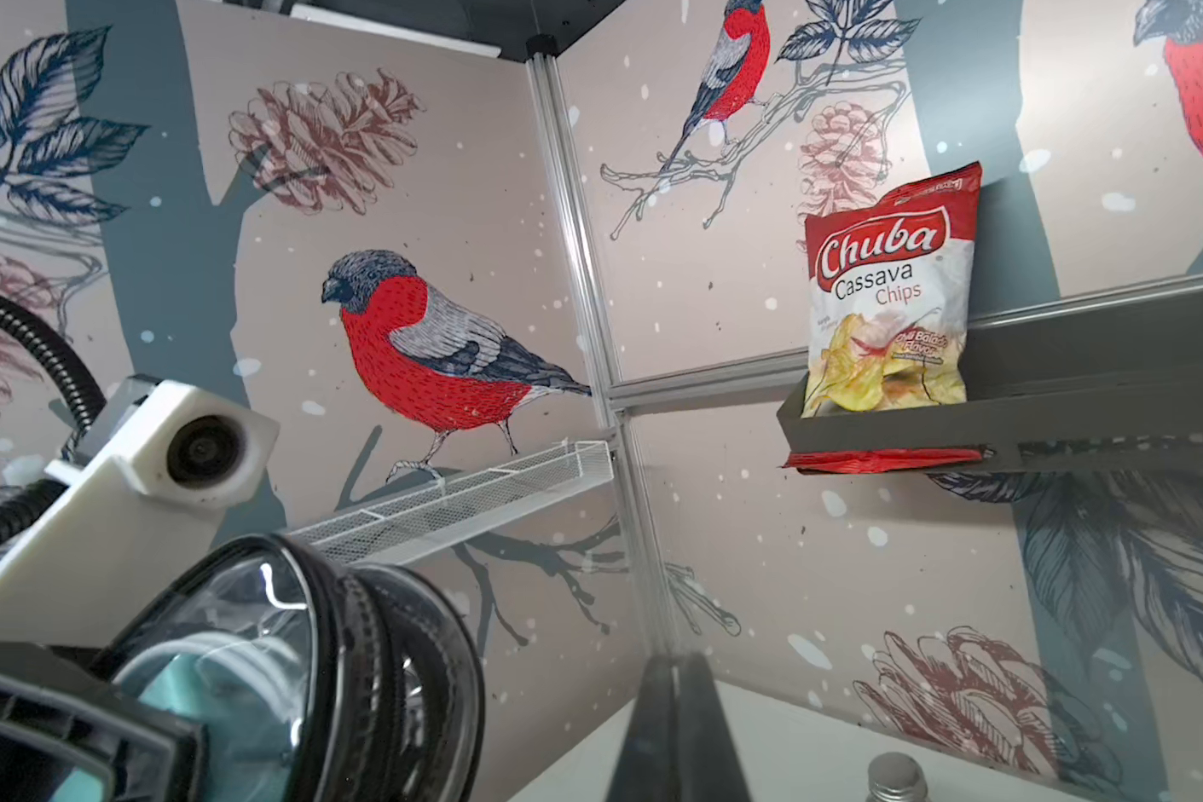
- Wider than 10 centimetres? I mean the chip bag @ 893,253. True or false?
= True.
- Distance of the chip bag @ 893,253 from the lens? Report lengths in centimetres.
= 53.4
